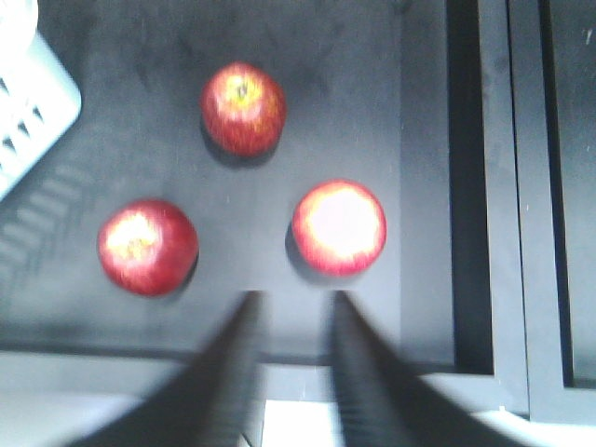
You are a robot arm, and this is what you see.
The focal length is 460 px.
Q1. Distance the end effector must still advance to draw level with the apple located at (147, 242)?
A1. 0.201m

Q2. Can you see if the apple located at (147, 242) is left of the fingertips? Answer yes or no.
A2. yes

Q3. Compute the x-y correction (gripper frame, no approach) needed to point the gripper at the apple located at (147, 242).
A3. 0.108m to the left and 0.072m down

